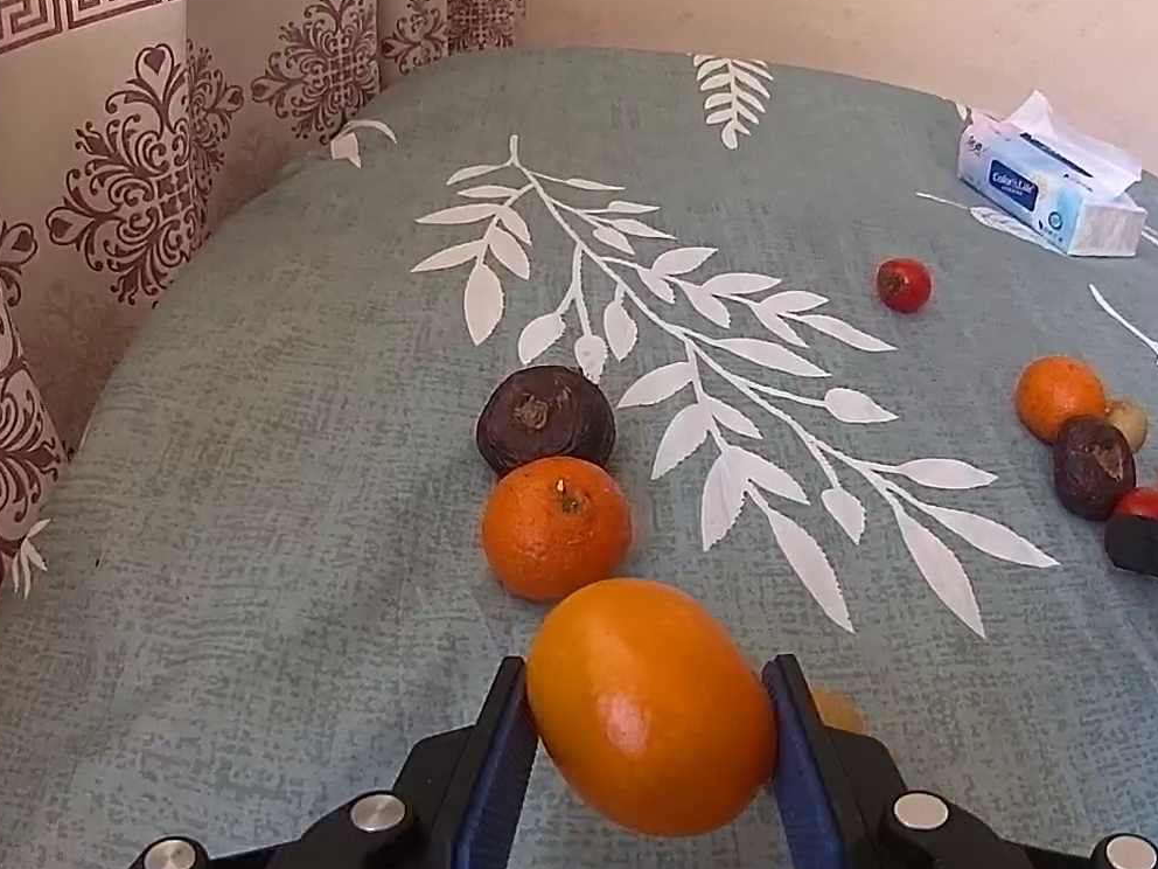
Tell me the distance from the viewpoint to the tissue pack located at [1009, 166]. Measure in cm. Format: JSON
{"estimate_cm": 42}
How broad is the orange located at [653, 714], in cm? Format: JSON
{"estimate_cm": 3}
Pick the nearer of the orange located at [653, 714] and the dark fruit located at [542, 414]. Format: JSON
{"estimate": "orange"}
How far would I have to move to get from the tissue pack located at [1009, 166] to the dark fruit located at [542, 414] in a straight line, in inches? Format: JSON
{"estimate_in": 16}
